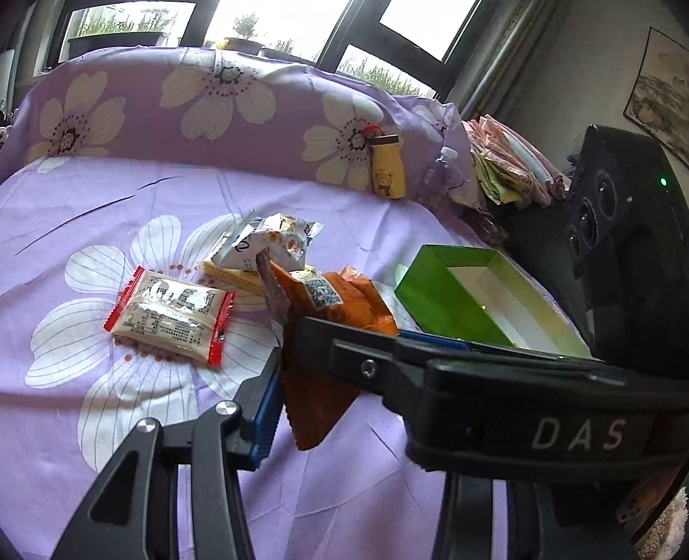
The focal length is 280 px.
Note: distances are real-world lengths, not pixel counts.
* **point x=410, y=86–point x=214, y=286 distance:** 147.3 centimeters
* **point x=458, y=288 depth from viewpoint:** 25.4 centimeters
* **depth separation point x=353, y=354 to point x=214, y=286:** 15.3 centimeters
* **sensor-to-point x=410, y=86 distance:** 119.1 centimeters
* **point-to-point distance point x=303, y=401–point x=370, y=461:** 10.8 centimeters
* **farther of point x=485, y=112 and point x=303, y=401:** point x=485, y=112
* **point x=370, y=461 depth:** 16.3 centimeters
